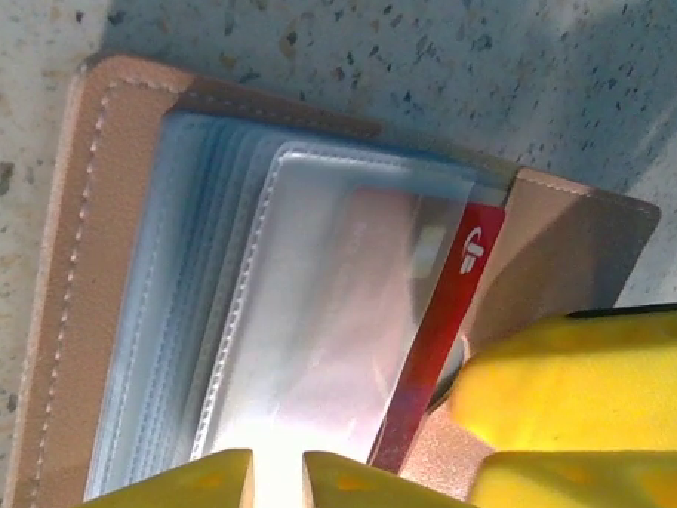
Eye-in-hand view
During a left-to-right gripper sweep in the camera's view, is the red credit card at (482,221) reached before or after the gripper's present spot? after
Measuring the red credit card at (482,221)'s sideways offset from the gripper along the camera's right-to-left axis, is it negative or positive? negative
